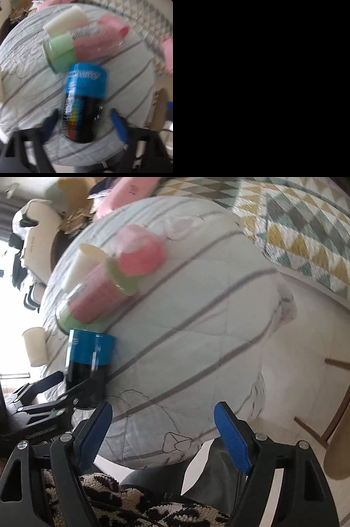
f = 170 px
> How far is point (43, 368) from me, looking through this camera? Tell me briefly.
About 13.2 inches.
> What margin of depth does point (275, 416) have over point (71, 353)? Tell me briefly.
Around 20.5 inches, I think.
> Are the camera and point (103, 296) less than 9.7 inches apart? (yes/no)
yes
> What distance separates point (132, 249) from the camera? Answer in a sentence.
Its depth is about 6.7 inches.
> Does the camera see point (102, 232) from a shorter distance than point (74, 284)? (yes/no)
no
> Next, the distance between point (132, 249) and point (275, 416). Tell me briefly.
Just about 36.2 inches.
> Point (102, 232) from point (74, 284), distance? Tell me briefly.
Somewhere around 6.4 inches.
